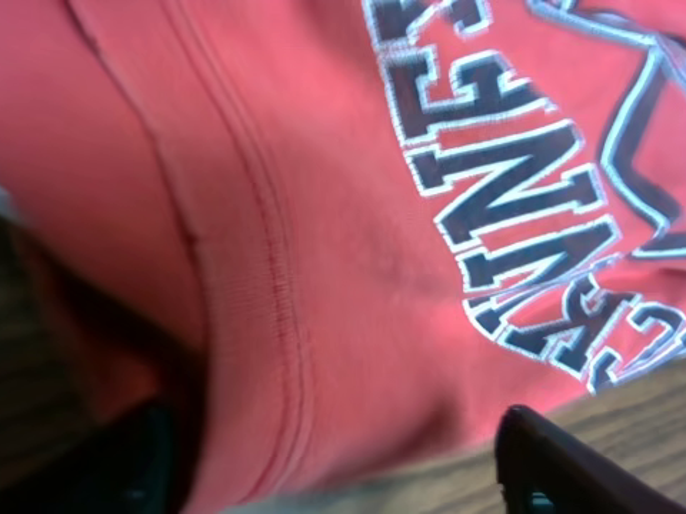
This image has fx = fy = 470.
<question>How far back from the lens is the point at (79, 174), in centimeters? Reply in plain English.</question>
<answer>From the lens, the point at (79, 174) is about 8.2 centimeters away.</answer>
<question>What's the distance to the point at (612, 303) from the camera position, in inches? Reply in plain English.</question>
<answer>The estimated depth of the point at (612, 303) from the camera is 5.3 inches.</answer>
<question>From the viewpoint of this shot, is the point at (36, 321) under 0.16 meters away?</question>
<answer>Yes</answer>
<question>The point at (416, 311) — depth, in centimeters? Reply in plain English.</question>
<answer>Along the camera's viewing axis, the point at (416, 311) is 10.6 centimeters out.</answer>
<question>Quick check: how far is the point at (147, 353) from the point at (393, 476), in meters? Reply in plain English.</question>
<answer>Measured point to point, the point at (147, 353) and the point at (393, 476) are 0.075 meters apart.</answer>
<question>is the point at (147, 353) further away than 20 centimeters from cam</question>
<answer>No</answer>
